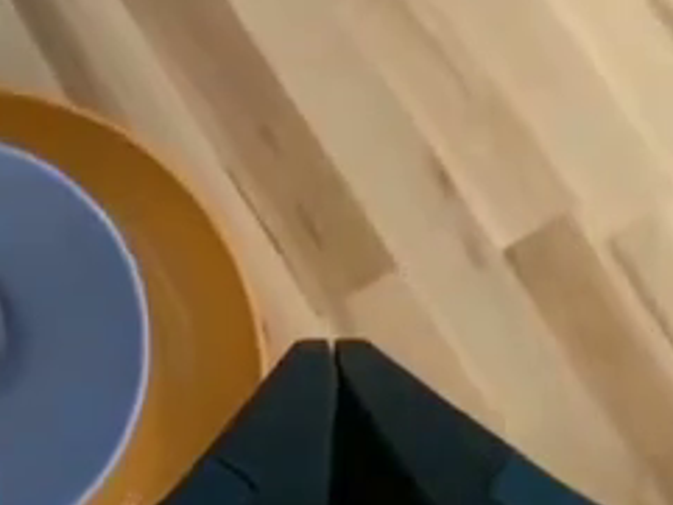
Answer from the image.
Prompt: Estimate how far from the lens the surface at <235, 37> is. Reply in plain English.
Response: Roughly 16.6 in.

Prompt: Find the real distance, not the image one, between the surface at <381, 447> and the surface at <291, 46>. Reply in plain English.
Response: Just about 14.3 in.

Prompt: What is the depth value of the surface at <663, 110>? Reply in plain English.
Response: It's 17.6 in away.

Prompt: How far away does the surface at <381, 447> sit from the point where this was shot? Reply in plain English.
Response: Somewhere near 3.2 in.

Prompt: distance from camera to the surface at <291, 46>? Reply in plain English.
Response: 16.7 in or so.

Prompt: Are the camera and the surface at <618, 327> separated by more than 8 in? Answer yes or no.
Response: yes

Prompt: Camera distance of the surface at <37, 383>? Reply in plain English.
Response: I'd estimate 14.4 in.

